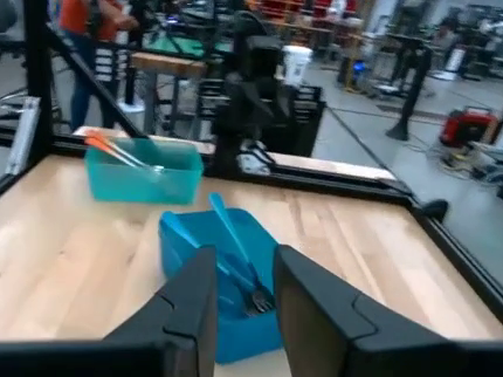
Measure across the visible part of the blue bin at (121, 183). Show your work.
Physical size ≈ 18.3 cm
Opposite edges: (86, 168), (202, 173)
Apparent size = √((202 - 86)² + (173 - 168)²) = 116 px
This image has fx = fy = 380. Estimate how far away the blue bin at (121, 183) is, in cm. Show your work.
Depth = focal length × physical size / apparent size = 380 × 18.3 / 116 = 59.9 cm
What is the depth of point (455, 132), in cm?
392.6
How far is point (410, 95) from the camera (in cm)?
399.2
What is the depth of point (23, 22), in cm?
63.1
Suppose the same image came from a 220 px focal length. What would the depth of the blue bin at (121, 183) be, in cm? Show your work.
Depth = focal length × physical size / apparent size = 220 × 18.3 / 116 = 34.7 cm
